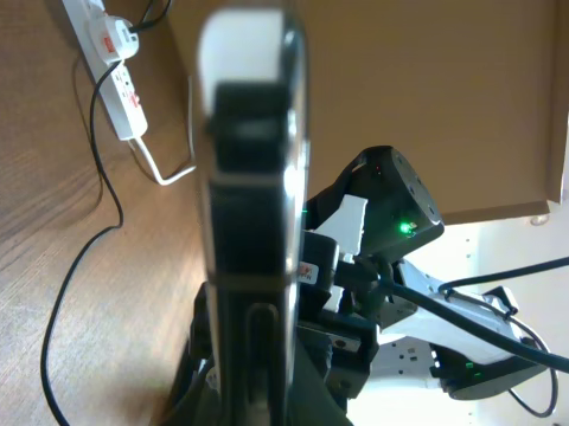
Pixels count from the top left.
Of pixel (228, 379) and pixel (108, 59), the one with the larger depth is pixel (108, 59).
Of pixel (149, 301) and pixel (151, 86), the more distant from the viewpoint is pixel (151, 86).
Measured point to point, pixel (108, 59) and pixel (320, 188) are 0.591 meters apart.
Looking at pixel (320, 188) and pixel (346, 175), what sits nearer the lens is pixel (346, 175).
The distance from pixel (346, 175) to pixel (149, 301) is 0.390 meters.
